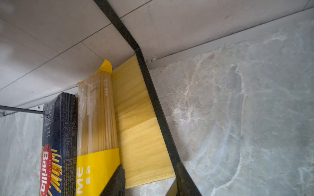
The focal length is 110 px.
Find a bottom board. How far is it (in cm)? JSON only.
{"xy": [141, 136], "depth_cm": 17.0}
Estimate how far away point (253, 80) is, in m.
0.136
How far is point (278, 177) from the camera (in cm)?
11.1
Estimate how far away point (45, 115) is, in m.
0.232
